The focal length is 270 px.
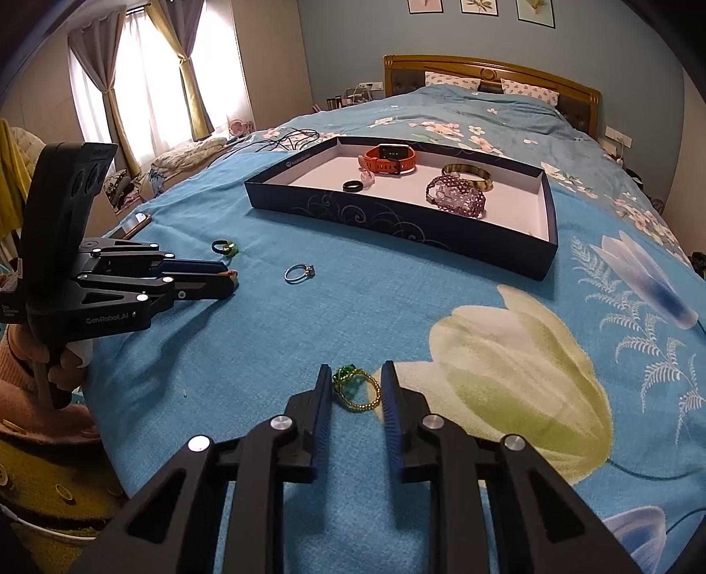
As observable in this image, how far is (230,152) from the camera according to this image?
2.941ft

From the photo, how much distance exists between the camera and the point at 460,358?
132 millimetres

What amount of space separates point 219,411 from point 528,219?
0.295m

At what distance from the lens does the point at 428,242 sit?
0.643ft

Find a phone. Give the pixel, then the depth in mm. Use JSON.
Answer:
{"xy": [136, 220], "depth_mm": 328}

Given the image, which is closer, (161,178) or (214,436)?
(214,436)

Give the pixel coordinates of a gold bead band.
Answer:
(355, 389)

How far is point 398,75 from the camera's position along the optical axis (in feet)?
5.464

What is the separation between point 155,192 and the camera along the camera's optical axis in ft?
4.978

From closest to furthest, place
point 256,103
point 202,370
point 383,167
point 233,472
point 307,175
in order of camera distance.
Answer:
point 233,472
point 202,370
point 383,167
point 307,175
point 256,103

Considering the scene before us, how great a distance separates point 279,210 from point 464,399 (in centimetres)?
24.1

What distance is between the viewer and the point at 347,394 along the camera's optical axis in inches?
4.96

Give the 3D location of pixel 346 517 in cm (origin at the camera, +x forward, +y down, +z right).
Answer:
(8.6, 8.6, -0.3)

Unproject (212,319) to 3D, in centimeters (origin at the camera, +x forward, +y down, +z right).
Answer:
(16.9, 1.0, -9.8)

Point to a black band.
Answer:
[225, 247]

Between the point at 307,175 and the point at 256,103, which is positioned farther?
the point at 256,103

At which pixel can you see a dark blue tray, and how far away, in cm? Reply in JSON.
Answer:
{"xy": [397, 225], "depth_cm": 20.0}

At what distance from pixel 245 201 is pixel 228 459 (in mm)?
303

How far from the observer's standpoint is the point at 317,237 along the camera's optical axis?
22.0 centimetres

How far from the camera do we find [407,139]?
1.779 feet

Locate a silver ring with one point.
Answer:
(299, 273)

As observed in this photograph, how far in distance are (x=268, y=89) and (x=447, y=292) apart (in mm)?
2797
